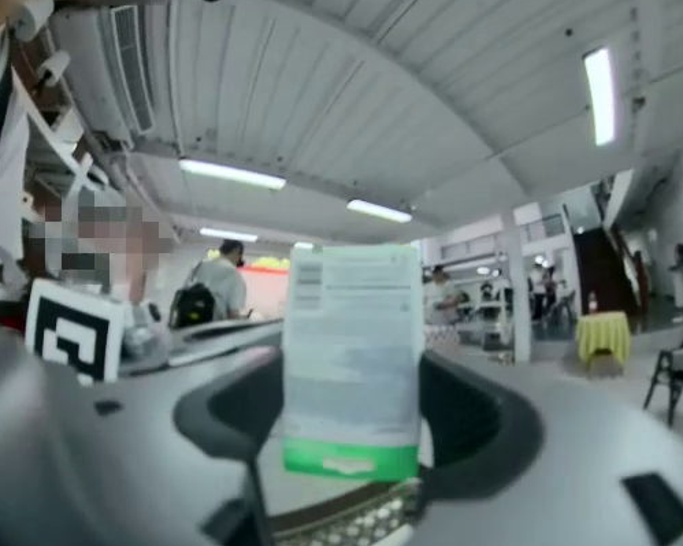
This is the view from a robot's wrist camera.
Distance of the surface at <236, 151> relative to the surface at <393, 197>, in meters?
2.534 m.
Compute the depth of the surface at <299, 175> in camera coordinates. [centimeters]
269.2 cm.
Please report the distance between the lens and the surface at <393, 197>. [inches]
130.9 in.
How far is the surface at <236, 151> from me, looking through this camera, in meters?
2.129 m.
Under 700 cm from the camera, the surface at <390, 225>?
Yep.
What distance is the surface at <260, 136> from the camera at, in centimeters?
191.8 cm.
